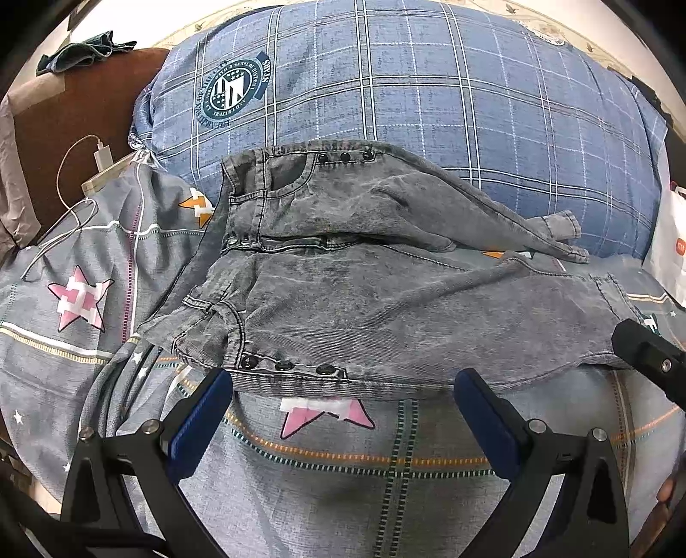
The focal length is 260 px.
As far as I can tell, the grey quilt seen at <343, 472> is 14.8 centimetres from the camera.
As far as I can tell, pixel <224, 171> is 36.2 centimetres from the camera.
As far as I can tell, the big blue plaid pillow seen at <407, 99> is 30.9 centimetres from the camera.
As far as I can tell, pixel <280, 370> is 19.2 centimetres from the camera.
